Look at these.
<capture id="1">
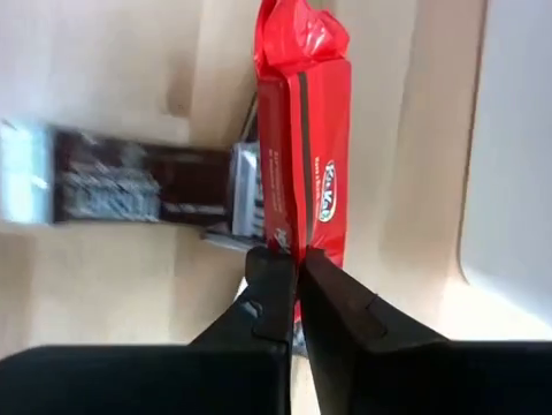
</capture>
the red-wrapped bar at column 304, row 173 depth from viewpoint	0.10m
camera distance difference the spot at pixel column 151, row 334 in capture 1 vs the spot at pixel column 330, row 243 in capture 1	0.03m
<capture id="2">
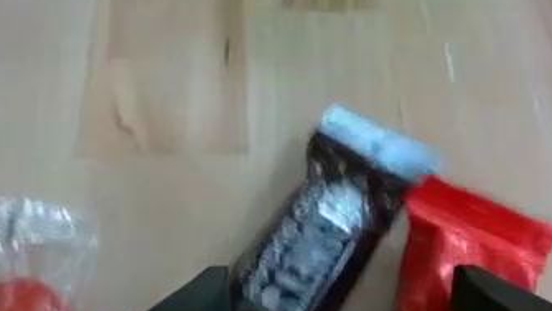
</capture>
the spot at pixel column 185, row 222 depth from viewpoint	0.13m
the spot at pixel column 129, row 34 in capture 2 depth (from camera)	0.16m
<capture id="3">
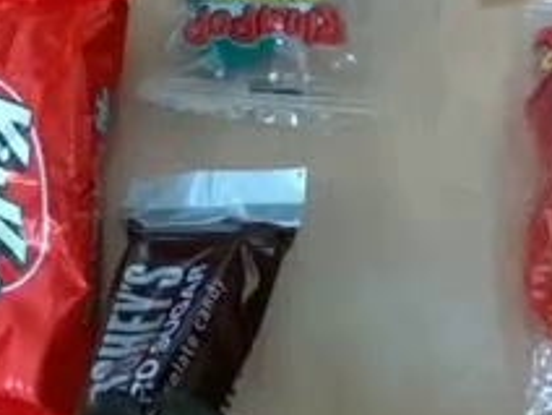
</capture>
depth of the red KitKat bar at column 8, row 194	0.13m
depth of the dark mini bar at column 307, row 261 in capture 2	0.12m
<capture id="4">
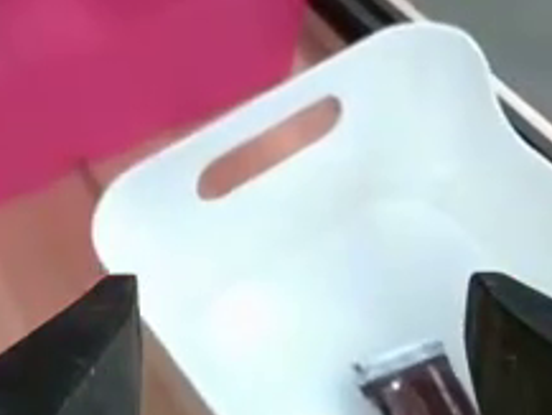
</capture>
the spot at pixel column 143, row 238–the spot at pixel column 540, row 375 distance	0.17m
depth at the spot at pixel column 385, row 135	0.29m
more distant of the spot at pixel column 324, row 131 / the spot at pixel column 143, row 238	The spot at pixel column 324, row 131
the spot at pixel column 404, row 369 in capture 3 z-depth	0.14m
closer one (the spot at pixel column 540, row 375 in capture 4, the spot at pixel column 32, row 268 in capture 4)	The spot at pixel column 540, row 375 in capture 4
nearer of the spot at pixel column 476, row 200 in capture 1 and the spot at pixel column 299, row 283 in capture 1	The spot at pixel column 299, row 283 in capture 1
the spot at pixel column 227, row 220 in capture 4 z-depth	0.27m
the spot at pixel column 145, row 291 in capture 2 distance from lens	0.12m
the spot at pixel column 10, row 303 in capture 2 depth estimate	0.11m
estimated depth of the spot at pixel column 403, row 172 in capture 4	0.31m
